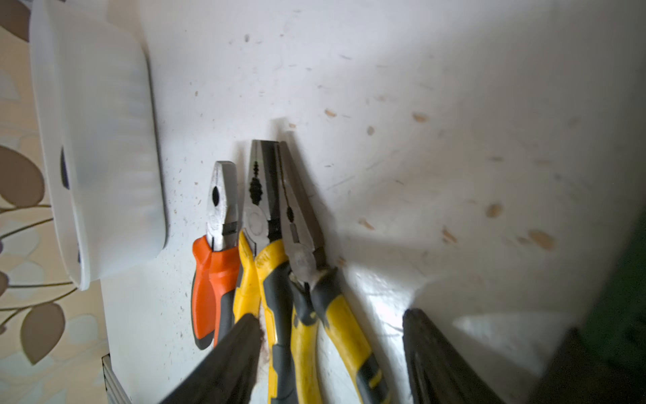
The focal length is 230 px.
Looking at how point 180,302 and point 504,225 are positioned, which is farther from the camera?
point 180,302

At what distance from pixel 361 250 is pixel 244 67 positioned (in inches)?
4.75

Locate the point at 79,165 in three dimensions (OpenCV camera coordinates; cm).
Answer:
(-20.0, -2.4, 18.2)

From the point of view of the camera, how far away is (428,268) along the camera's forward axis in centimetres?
9.1

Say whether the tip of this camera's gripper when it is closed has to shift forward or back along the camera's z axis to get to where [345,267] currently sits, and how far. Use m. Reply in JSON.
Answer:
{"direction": "forward", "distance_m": 0.019}

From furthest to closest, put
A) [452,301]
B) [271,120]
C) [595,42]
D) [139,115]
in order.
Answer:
[139,115] > [271,120] > [452,301] > [595,42]

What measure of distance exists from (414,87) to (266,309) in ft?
0.41

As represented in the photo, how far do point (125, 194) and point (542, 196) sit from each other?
0.29 meters

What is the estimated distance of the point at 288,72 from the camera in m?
0.12

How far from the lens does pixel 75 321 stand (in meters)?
0.51

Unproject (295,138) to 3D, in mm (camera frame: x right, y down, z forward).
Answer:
(-17, -30, 121)

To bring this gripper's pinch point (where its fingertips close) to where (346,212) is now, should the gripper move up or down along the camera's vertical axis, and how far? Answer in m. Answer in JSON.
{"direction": "up", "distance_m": 0.044}

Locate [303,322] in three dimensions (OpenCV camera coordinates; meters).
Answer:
(-0.012, 0.060, 0.117)

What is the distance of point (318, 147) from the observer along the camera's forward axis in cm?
11.4

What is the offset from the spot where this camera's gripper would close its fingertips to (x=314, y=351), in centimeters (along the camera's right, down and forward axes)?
(-0.8, 2.9, 3.0)

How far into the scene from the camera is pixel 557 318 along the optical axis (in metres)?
0.07

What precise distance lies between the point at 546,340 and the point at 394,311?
0.05m

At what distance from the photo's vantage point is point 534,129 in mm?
69

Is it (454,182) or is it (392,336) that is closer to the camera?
(454,182)

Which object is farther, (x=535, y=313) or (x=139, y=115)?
(x=139, y=115)

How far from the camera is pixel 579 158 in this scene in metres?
0.06

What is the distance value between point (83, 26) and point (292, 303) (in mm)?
269

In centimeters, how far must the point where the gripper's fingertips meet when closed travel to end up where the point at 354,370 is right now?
2.4

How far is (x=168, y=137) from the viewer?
0.21 metres

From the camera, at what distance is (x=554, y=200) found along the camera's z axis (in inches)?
2.67

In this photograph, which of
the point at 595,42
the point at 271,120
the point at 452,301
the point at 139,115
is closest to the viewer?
the point at 595,42

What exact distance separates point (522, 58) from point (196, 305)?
22.6 centimetres
